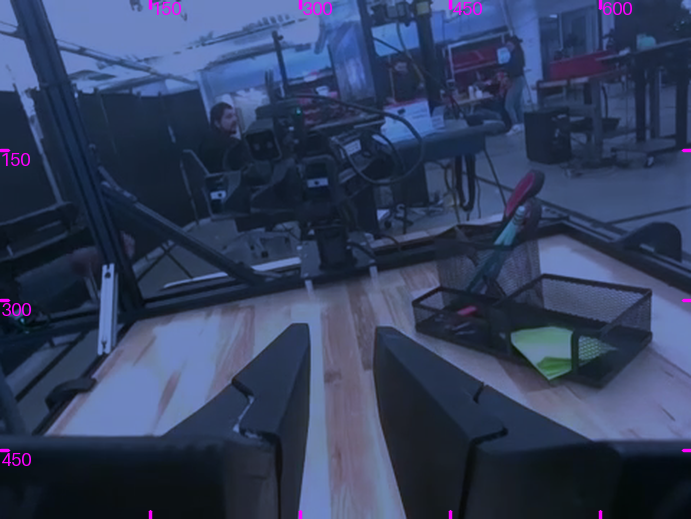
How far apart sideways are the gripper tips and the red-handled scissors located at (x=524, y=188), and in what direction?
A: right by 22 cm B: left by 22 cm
A
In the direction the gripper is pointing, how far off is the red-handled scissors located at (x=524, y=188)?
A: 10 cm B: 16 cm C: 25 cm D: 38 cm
D
